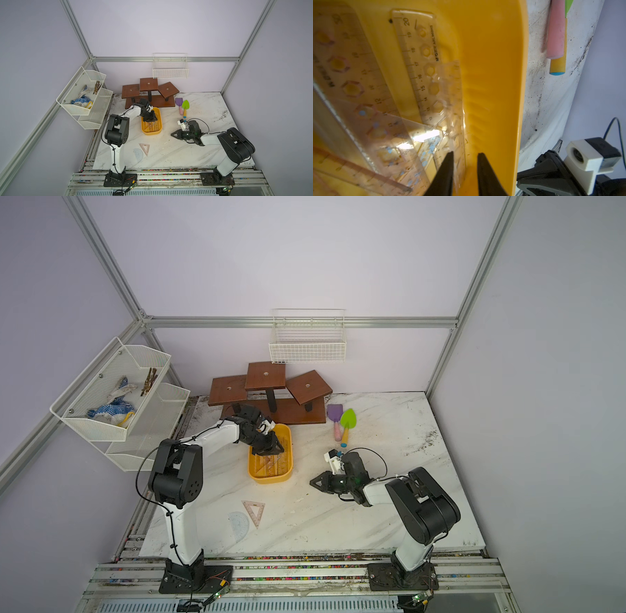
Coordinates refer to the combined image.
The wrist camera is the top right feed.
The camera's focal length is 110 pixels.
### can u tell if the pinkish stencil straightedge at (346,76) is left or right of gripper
Left

